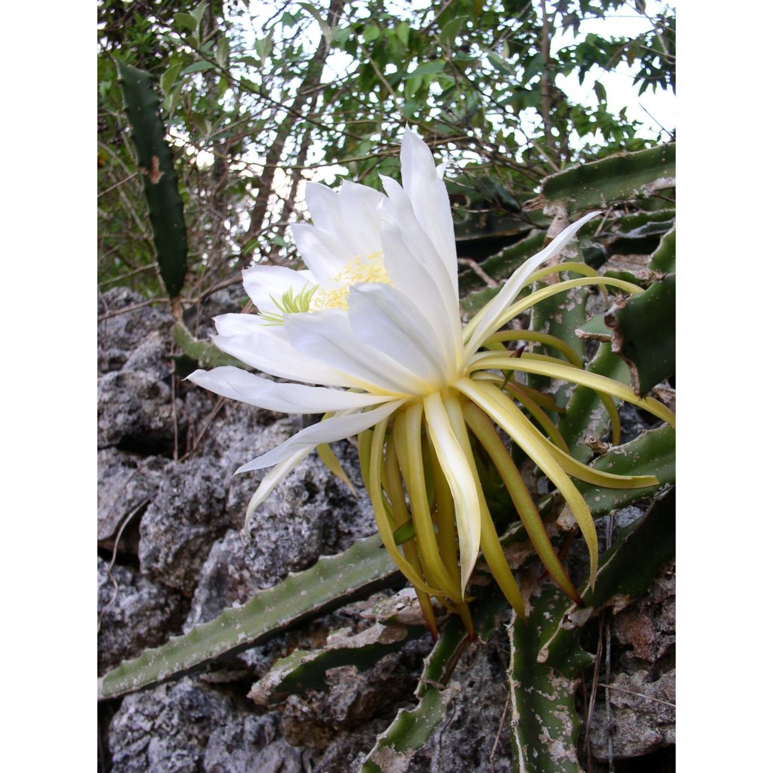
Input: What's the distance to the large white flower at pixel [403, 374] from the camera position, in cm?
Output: 56
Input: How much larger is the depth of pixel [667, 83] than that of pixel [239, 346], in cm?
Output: 21
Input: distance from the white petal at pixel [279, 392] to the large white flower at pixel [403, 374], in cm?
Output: 7
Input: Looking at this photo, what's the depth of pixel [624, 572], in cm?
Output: 62
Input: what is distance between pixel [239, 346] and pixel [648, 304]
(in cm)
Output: 24
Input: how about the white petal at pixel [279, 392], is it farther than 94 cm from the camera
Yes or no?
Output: no
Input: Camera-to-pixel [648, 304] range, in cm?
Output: 50
